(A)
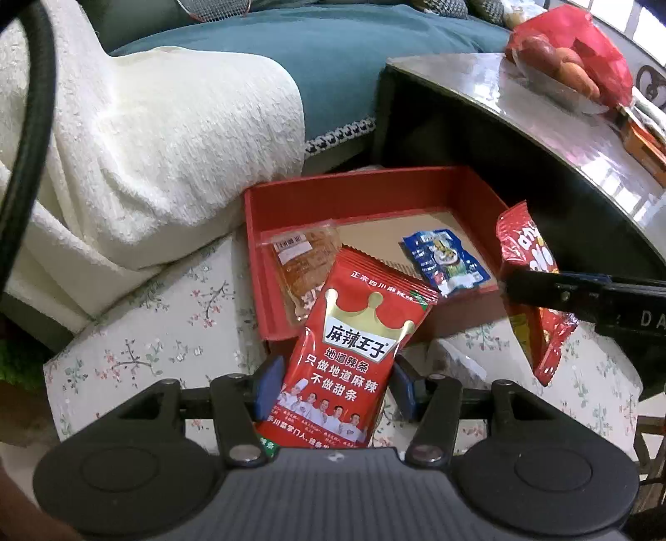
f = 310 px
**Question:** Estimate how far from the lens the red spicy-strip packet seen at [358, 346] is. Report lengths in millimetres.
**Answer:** 149 mm

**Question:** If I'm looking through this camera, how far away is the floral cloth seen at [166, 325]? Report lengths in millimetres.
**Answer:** 280 mm

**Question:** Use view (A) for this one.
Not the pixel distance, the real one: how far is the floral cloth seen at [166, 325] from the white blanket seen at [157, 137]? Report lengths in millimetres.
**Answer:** 181 mm

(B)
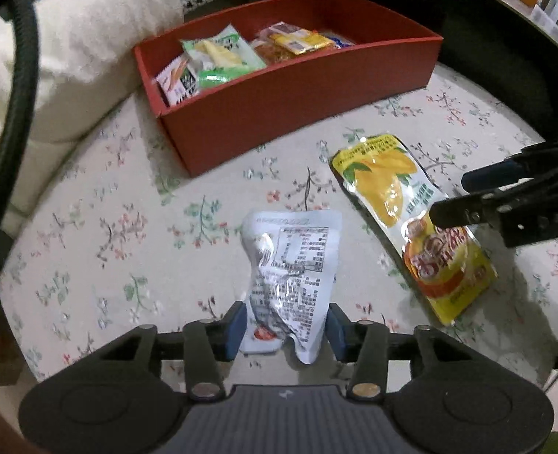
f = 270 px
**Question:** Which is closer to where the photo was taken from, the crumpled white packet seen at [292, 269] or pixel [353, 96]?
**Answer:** The crumpled white packet seen at [292, 269]

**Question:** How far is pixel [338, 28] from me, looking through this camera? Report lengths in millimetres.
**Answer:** 321 mm

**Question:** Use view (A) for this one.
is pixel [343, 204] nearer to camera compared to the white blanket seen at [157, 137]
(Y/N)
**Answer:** N

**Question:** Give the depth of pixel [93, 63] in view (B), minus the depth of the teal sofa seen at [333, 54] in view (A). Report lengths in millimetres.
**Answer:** -118 mm

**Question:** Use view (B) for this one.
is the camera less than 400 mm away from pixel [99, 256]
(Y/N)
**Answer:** Y

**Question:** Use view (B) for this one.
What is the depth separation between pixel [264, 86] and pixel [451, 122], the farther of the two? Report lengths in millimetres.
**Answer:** 63 mm

